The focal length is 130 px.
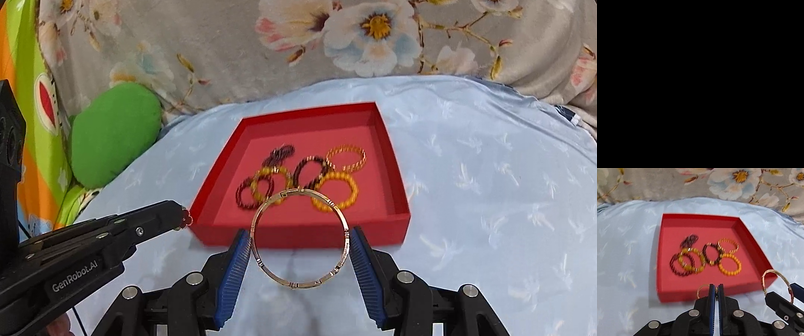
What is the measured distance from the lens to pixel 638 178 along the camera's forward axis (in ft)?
1.311

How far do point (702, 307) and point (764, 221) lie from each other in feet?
1.550

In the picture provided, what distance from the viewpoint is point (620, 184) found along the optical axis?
39.7cm

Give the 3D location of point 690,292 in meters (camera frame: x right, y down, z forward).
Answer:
(-0.017, 0.064, 0.201)

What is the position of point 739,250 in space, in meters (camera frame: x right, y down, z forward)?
(0.107, -0.005, 0.354)

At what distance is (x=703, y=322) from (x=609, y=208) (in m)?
0.519

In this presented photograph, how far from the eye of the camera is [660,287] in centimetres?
23.4

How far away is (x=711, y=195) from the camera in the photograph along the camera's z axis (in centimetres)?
52.3

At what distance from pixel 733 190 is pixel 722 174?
97 millimetres

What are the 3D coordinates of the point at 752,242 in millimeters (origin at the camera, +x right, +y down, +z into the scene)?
(138, -27, 332)

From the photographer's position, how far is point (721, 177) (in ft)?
1.470

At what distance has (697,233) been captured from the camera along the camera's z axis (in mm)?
378

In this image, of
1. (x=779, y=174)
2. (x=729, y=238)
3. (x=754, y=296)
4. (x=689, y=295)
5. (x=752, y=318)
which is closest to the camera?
(x=752, y=318)

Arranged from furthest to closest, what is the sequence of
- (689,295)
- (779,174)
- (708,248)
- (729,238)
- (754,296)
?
(779,174), (729,238), (708,248), (754,296), (689,295)

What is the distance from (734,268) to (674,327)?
258 mm

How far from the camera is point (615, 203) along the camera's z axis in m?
0.461

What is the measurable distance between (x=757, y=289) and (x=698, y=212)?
30.3 centimetres

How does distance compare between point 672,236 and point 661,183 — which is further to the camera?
point 661,183

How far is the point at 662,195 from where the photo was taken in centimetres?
49.0

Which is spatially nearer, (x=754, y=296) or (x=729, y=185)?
(x=754, y=296)

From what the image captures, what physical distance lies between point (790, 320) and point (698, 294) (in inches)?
5.90

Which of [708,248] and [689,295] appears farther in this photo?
[708,248]

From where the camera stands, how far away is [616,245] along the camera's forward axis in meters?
0.295
